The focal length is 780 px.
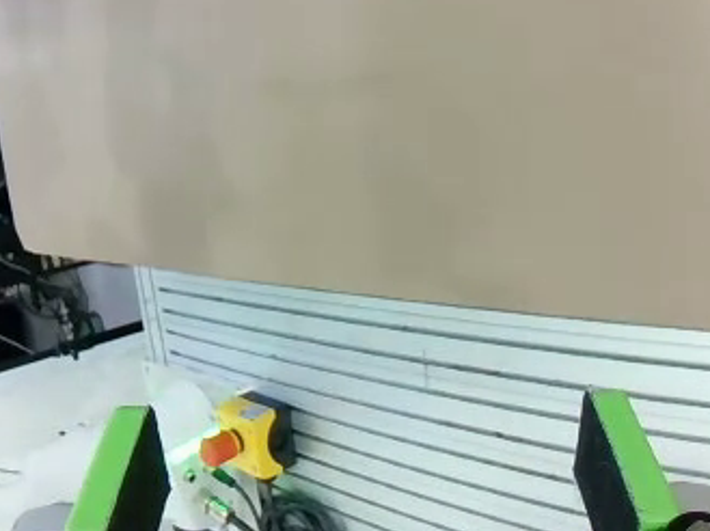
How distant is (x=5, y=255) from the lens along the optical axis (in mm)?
3007

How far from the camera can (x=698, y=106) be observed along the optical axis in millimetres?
361

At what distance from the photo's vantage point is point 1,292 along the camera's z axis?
10.064 feet

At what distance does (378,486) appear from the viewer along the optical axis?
0.826 m

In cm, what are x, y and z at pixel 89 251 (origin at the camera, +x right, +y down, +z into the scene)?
(-30.4, -1.3, 86.3)

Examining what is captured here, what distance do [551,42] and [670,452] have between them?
13.43 inches

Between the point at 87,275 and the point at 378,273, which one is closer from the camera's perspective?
the point at 378,273

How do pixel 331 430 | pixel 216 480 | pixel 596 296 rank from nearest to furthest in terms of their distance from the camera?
pixel 596 296, pixel 331 430, pixel 216 480

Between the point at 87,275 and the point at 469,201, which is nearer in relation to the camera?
the point at 469,201

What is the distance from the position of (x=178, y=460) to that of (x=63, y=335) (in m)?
2.466

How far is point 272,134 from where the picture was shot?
1.933 feet

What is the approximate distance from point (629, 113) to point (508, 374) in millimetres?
326

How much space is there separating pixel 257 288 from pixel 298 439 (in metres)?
0.185

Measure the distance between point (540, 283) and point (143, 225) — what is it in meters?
0.448

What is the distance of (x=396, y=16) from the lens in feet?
1.572

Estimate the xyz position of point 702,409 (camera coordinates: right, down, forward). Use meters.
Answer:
(0.258, 0.111, 0.540)

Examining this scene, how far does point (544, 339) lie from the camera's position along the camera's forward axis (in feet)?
2.061

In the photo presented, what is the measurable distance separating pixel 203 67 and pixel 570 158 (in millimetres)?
342

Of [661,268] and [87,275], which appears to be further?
[87,275]

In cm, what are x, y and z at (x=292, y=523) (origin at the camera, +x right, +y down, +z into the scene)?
(-7.6, 31.7, 92.3)

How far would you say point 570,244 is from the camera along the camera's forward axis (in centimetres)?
43.5

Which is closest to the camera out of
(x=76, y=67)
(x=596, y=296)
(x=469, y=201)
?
(x=596, y=296)

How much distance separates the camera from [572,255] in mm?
435
